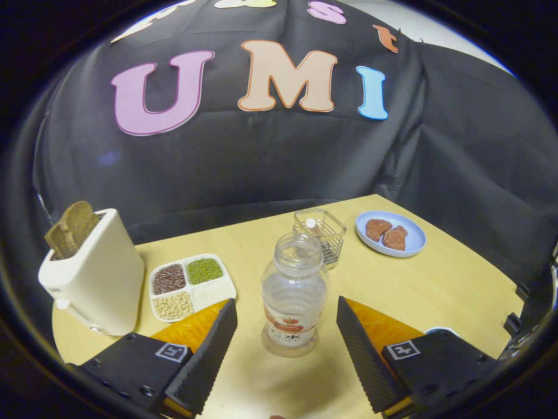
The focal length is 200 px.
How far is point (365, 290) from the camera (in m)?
0.325
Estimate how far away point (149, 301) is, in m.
0.259
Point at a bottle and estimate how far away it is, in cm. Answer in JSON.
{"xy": [293, 292], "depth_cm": 15.1}
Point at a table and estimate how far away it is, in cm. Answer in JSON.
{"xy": [445, 286], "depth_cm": 31.9}
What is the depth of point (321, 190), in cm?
73.0
